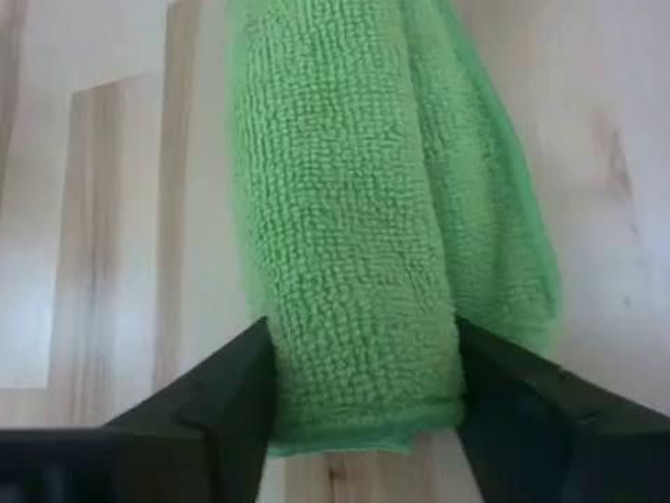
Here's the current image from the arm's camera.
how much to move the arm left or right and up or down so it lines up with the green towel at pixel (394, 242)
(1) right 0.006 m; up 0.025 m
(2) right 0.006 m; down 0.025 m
1
